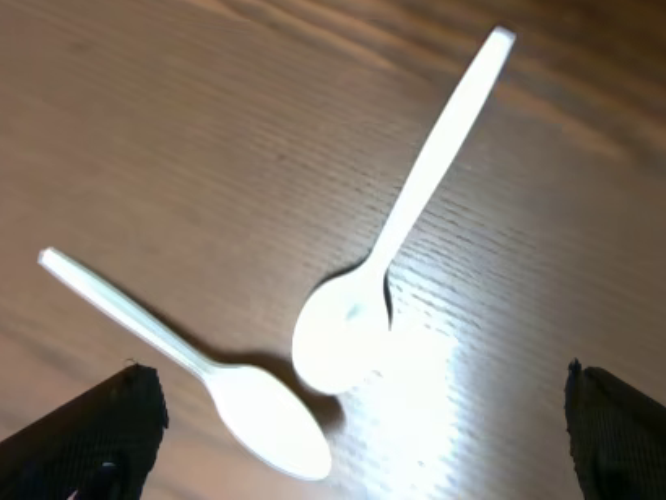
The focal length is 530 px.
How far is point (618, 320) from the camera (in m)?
0.20
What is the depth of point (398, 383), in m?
0.23
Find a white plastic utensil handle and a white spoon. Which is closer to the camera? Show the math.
White plastic utensil handle: pixel (471, 93), depth ≈ 19.1 cm
White spoon: pixel (265, 416), depth ≈ 24.1 cm
Comparison: 19.1 < 24.1
Closer to the camera: white plastic utensil handle
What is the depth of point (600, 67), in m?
0.18
